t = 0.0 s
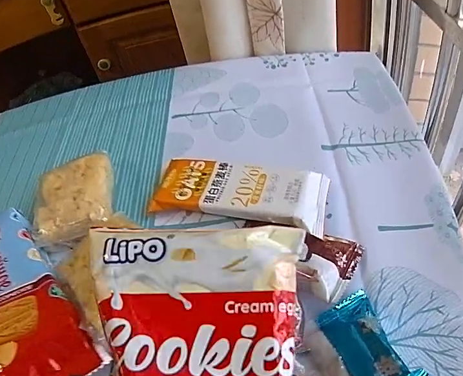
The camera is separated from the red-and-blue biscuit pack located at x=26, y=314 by 0.19 m.
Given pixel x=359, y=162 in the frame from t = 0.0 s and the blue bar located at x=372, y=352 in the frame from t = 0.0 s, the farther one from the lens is pixel x=359, y=162 in the frame from t = 0.0 s.
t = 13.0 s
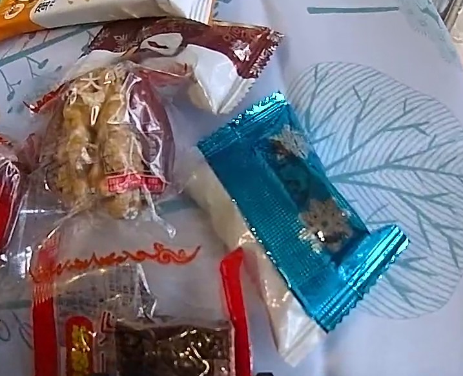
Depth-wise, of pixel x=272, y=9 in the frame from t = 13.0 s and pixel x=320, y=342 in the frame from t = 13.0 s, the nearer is pixel x=320, y=342 in the frame from t = 13.0 s.
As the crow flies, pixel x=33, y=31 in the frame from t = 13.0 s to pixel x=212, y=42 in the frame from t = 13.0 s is 0.11 m.
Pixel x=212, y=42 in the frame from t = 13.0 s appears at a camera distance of 0.14 m.
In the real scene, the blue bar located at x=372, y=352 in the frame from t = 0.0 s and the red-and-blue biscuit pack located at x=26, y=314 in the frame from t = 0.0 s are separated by 0.19 m, point to point.
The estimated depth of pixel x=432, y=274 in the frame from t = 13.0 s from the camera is 0.12 m.
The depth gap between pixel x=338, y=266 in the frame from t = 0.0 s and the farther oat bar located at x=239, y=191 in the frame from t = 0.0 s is 0.04 m.
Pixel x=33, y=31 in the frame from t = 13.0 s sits 0.18 m from the camera.
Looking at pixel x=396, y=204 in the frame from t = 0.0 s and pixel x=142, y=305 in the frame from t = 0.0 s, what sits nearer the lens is pixel x=142, y=305 in the frame from t = 0.0 s.
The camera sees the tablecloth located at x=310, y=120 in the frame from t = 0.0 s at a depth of 0.34 m.
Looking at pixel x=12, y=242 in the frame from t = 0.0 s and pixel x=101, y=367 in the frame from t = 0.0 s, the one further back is pixel x=12, y=242 in the frame from t = 0.0 s.
